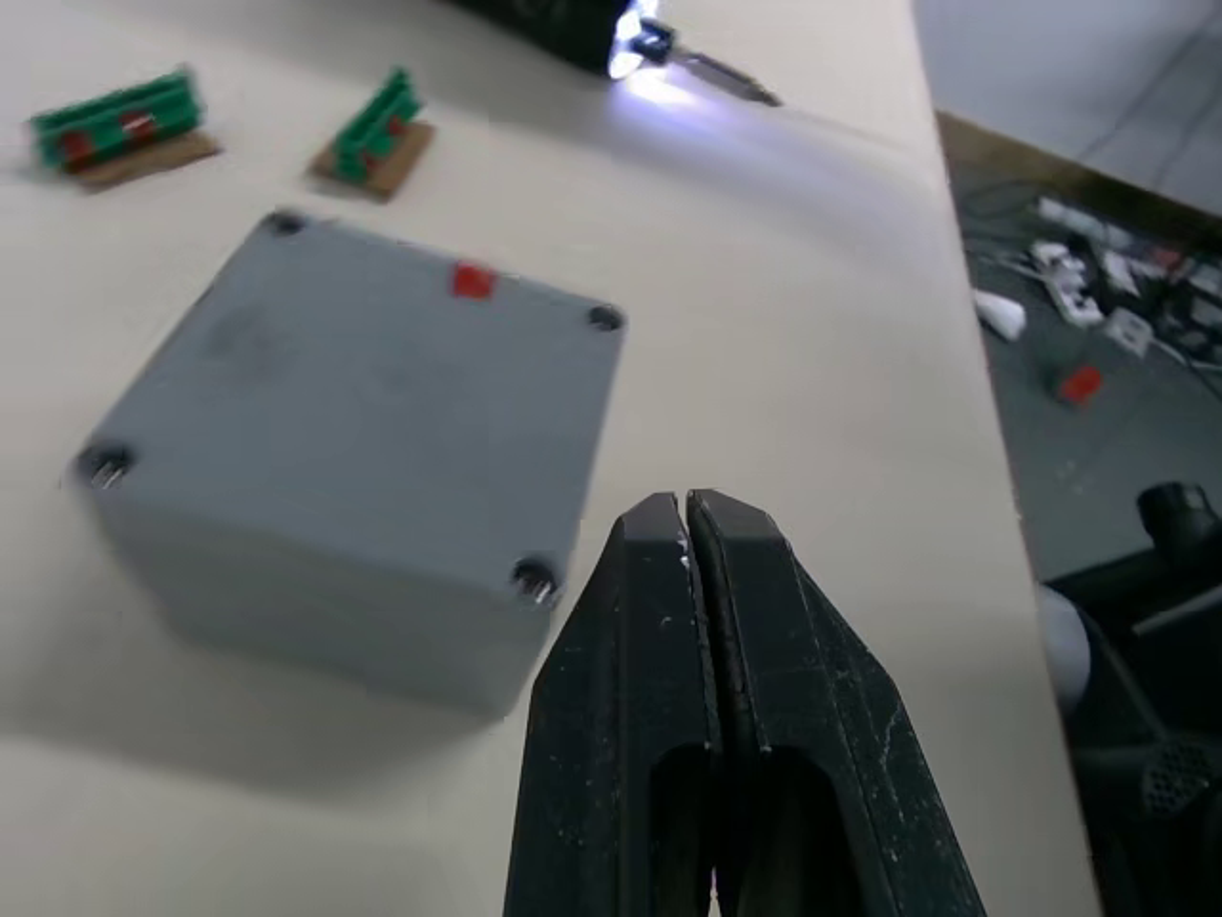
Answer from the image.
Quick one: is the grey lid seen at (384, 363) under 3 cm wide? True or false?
False

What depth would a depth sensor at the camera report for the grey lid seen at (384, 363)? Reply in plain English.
The grey lid seen at (384, 363) has a depth from the camera of 12.6 cm.

